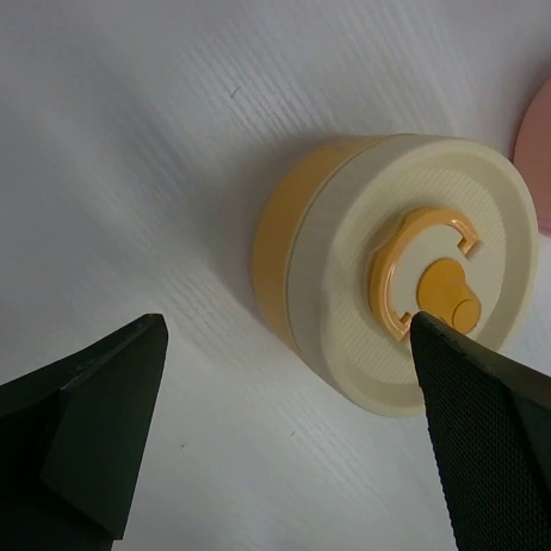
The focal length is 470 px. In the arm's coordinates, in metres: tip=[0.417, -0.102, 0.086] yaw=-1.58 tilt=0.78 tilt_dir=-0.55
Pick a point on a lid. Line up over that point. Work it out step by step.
Lid: at (422, 223)
Where the gripper would land: (215, 277)
Error right in the image: about 0.061 m
Error up in the image: about 0.028 m
Image right, in the arm's axes = (cos(yaw), sin(yaw)) = (cos(-1.58), sin(-1.58)) = (-0.009, -1.000)
Image up, in the arm's axes = (-sin(yaw), cos(yaw)) = (1.000, -0.009)
Move = error right * image right + error up * image up = 0.061 * (-0.009, -1.000) + 0.028 * (1.000, -0.009) = (0.027, -0.061) m
New position = tip + move = (0.417, -0.102) + (0.027, -0.061) = (0.444, -0.163) m
Distance to move = sqrt(0.027^2 + (-0.061)^2) = 0.067 m
Lined up before moving (within 0.02 m)? 0.067 >= 0.02, so no
